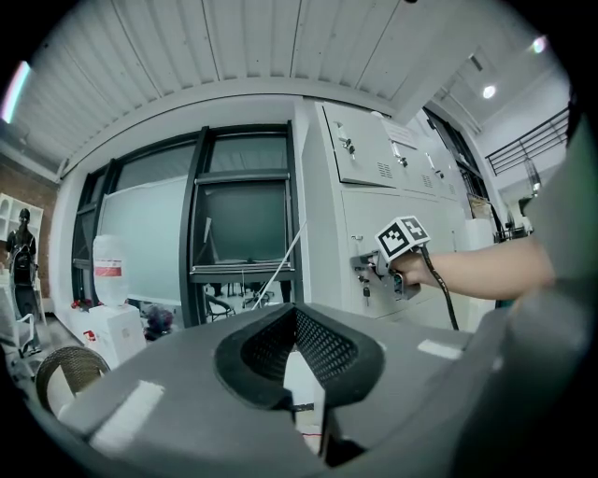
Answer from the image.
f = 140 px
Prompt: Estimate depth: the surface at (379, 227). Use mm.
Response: 426 mm

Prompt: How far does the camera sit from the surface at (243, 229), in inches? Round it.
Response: 47 in

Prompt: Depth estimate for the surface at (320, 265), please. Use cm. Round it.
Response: 58 cm

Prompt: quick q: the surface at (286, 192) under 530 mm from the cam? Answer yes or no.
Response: no

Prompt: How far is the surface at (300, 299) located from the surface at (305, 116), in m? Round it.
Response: 1.54 m

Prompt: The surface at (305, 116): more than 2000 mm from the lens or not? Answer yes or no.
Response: no

